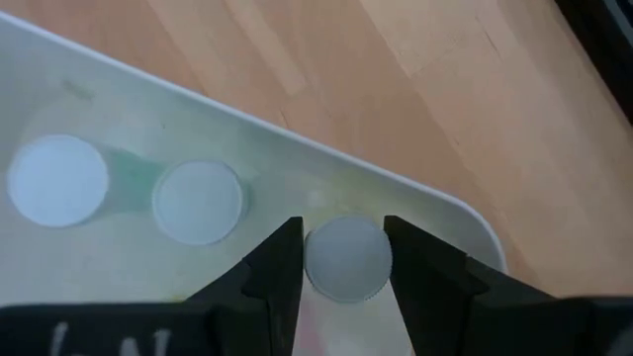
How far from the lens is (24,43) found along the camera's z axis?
0.492ft

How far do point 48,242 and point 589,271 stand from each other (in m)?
0.279

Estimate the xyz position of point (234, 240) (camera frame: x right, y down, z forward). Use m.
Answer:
(-0.038, 0.030, 0.154)

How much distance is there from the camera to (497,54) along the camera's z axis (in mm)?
176

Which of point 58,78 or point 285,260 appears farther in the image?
point 58,78

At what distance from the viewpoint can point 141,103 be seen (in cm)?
15.3

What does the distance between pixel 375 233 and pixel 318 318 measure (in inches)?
3.28

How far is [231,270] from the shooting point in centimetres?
7.0

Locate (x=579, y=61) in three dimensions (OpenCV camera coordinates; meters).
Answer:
(0.151, -0.066, 0.181)

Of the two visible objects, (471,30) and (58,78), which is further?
(471,30)

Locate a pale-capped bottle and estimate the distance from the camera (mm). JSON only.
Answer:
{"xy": [345, 259], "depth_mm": 93}

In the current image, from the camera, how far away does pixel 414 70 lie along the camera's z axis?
0.170 meters

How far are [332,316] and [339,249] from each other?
0.080 meters

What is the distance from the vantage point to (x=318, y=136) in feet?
0.536

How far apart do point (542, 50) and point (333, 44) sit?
0.119 meters

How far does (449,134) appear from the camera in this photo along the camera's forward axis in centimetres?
17.1

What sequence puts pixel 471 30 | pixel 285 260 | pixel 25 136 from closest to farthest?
pixel 285 260, pixel 25 136, pixel 471 30

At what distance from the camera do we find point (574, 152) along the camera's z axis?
0.587 feet
